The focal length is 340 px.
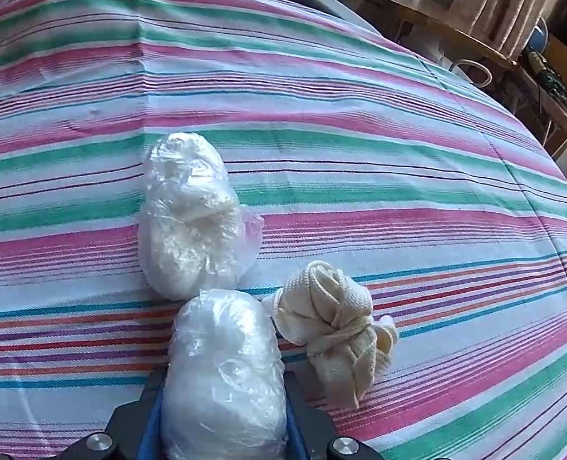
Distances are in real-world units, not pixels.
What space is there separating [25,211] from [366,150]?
0.208m

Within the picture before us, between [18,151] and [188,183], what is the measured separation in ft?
0.422

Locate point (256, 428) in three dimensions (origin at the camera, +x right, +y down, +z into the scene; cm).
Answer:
(-0.6, 5.2, 8.0)

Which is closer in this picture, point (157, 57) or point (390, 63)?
point (157, 57)

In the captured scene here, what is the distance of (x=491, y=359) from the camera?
15.3cm

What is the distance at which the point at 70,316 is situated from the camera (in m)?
0.113

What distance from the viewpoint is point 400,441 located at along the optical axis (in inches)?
4.55

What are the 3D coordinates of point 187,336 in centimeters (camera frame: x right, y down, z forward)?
(-2.9, 3.2, 9.8)

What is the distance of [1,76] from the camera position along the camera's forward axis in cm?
19.0

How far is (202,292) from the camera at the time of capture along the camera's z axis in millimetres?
112

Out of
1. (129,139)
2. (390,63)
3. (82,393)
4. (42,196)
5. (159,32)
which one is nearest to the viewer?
(82,393)

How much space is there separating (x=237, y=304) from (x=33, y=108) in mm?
205

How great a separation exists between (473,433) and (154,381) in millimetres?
147

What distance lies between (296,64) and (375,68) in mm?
101

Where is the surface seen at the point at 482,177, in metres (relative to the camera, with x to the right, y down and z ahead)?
(0.173, -0.052, 0.259)

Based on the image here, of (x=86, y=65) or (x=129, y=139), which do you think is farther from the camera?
(x=86, y=65)

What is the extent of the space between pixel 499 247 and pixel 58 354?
0.879ft

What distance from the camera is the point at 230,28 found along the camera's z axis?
28.1 cm

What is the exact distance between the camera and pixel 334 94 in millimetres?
259

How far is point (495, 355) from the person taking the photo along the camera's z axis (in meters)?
0.156

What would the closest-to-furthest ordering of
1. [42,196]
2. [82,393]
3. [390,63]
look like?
1. [82,393]
2. [42,196]
3. [390,63]

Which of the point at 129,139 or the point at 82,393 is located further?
the point at 129,139

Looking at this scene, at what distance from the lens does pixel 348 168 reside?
20.7 centimetres
